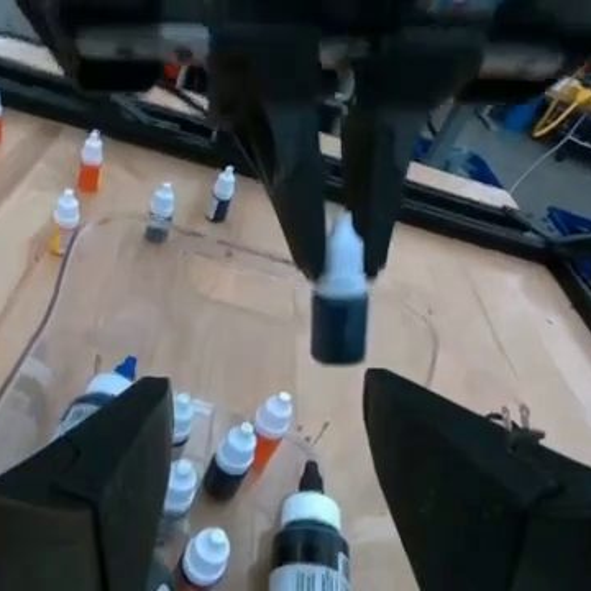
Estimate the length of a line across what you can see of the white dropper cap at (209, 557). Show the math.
Actual size ≈ 1.8 cm
Opposite edges: (184, 557), (229, 557)
Apparent size = 229 - 184 = 45 px
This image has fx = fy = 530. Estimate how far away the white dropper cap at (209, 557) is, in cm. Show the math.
Distance = focal length · actual size / apparent size = 530 · 1.8 / 45 = 21.2 cm
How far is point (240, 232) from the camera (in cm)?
45.7
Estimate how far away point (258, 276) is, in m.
0.41
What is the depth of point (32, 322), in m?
0.32
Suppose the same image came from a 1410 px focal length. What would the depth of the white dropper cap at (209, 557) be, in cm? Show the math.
Distance = focal length · actual size / apparent size = 1410 · 1.8 / 45 = 56.4 cm
